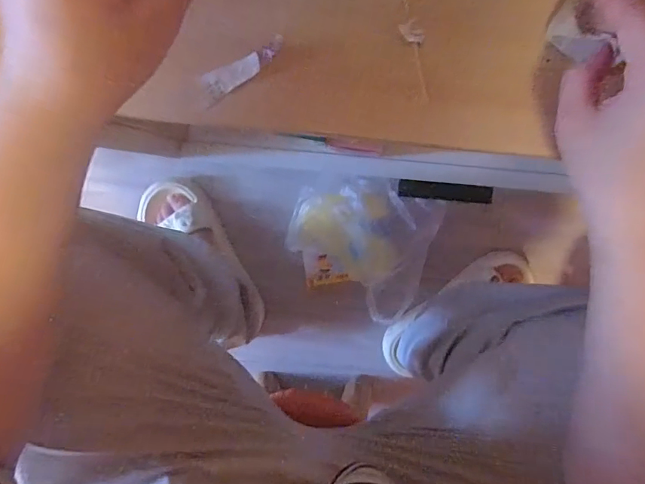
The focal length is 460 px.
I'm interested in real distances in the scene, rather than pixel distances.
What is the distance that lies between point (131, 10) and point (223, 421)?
1.158 feet

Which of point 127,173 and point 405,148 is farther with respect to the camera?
point 127,173

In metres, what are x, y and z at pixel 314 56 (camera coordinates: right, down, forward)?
(-0.004, -0.116, 0.289)

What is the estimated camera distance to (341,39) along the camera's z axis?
11.35 inches

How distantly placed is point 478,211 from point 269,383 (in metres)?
0.452

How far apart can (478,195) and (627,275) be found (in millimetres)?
312

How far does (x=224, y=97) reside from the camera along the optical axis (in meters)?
0.294

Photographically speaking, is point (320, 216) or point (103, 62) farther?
point (320, 216)

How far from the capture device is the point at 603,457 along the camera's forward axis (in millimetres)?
263

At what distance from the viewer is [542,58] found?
0.916ft

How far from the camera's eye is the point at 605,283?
251 mm

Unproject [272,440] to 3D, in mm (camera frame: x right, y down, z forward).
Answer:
(-48, 195, 457)

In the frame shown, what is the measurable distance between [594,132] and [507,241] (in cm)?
52.3

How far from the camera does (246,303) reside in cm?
67.4

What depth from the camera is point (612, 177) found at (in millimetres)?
229

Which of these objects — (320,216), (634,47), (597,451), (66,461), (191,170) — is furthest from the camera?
(191,170)

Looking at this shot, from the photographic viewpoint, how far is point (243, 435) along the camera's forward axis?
0.445m

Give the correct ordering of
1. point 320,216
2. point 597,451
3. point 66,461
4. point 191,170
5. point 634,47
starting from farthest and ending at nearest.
point 191,170 → point 320,216 → point 66,461 → point 597,451 → point 634,47

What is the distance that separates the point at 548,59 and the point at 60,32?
26.3cm

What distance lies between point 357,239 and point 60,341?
43.0cm

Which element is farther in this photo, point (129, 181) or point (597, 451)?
point (129, 181)

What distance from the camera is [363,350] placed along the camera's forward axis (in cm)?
75.5

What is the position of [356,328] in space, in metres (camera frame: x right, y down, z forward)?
(0.058, 0.144, 0.761)
